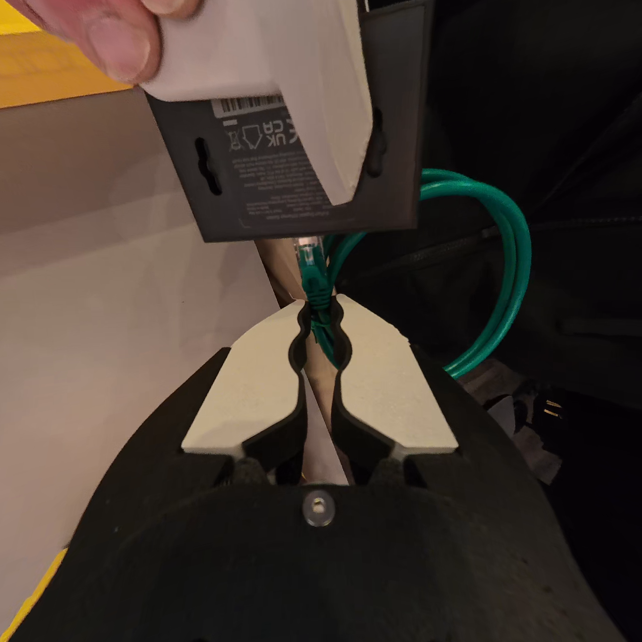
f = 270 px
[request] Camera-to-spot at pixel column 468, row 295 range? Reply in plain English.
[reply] 248 millimeters.
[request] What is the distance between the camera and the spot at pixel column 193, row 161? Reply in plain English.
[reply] Somewhere near 91 millimeters.
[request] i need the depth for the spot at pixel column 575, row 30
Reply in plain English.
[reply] About 149 millimeters.
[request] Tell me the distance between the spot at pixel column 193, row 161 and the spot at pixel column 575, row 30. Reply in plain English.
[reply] 221 millimeters or so.
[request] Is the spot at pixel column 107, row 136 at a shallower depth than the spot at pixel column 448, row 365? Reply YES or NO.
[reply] NO.
